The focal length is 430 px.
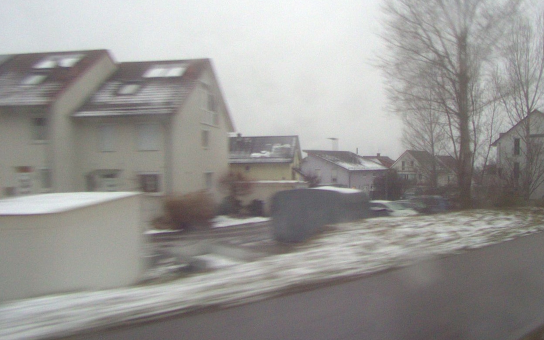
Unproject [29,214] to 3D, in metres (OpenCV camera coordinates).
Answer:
(-4.06, 0.72, 7.47)

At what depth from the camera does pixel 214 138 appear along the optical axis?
32637mm

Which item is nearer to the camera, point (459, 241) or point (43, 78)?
point (459, 241)

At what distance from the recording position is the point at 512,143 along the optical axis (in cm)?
5091

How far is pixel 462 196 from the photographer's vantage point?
868 inches

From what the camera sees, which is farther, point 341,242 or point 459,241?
point 459,241

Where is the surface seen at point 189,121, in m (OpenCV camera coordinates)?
(-5.16, -2.93, 27.83)

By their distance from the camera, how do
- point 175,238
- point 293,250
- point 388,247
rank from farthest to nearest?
point 175,238 → point 388,247 → point 293,250

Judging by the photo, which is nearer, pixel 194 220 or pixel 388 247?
pixel 388 247

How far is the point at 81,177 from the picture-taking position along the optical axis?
87.5 feet

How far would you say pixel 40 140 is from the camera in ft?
82.2

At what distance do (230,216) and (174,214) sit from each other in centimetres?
444

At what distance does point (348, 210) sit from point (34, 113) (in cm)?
1849

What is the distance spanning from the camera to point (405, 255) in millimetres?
8178

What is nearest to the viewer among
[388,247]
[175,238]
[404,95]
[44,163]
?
[388,247]

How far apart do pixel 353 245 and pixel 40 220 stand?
5.70 metres

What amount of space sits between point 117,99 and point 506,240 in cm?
2322

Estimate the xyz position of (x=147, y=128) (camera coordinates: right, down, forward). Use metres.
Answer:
(-7.27, -2.31, 26.01)

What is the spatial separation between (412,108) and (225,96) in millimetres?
15375

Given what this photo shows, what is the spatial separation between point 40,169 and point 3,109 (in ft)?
12.7

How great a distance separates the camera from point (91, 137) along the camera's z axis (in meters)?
26.5

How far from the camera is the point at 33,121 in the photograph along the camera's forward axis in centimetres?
2518

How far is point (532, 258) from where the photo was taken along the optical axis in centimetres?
809
